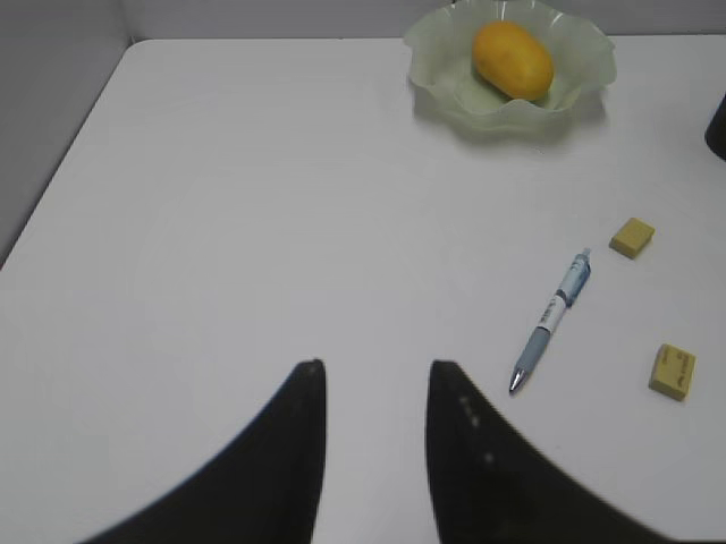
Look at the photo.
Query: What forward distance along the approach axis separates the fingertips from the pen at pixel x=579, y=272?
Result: 30.0 cm
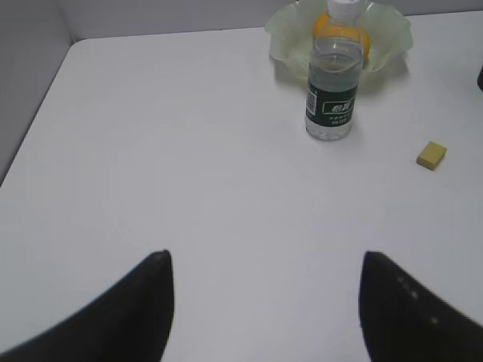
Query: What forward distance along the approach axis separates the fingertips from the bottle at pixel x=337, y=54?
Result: 33.4 cm
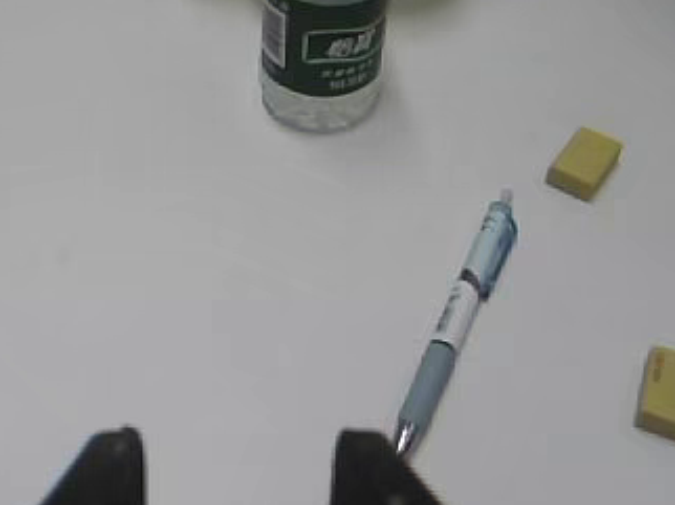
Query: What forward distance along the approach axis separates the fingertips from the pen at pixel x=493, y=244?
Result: 31.1 cm
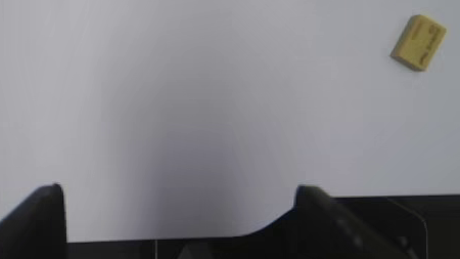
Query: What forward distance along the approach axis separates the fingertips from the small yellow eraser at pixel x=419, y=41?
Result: 21.6 cm
